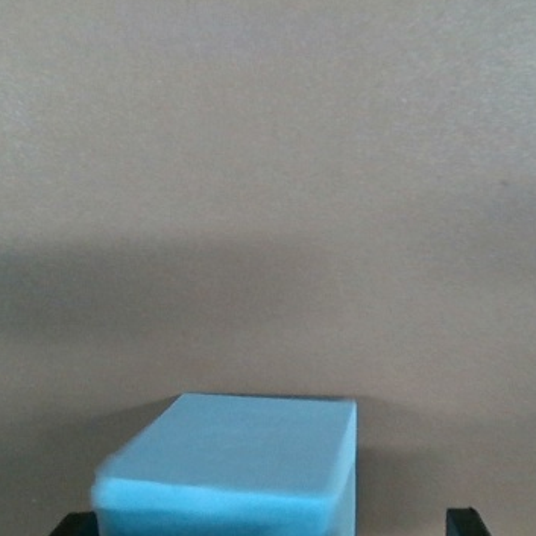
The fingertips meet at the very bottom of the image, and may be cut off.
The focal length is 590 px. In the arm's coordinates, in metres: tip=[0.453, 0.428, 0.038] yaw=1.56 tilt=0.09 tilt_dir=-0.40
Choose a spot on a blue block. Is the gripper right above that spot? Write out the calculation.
Blue block: pixel (234, 472)
Spot straight below the gripper: (274, 521)
Offset right in the picture ≈ -0.007 m
Offset up in the picture ≈ 0.027 m
Picture right, in the arm's axes = (cos(yaw), sin(yaw)) = (cos(1.56), sin(1.56)) = (0.011, 1.000)
Picture up, in the arm's axes = (-sin(yaw), cos(yaw)) = (-1.000, 0.011)
Move = offset right × picture right + offset up × picture up = -0.007 × (0.011, 1.000) + 0.027 × (-1.000, 0.011) = (-0.027, -0.007) m
Target = tip + move = (0.453, 0.428) + (-0.027, -0.007) = (0.426, 0.421) m
Length of the move = √((-0.027)² + (-0.007)²) = 0.028 m
Lined up (within 0.02 m)? 0.028 ≥ 0.02, so no
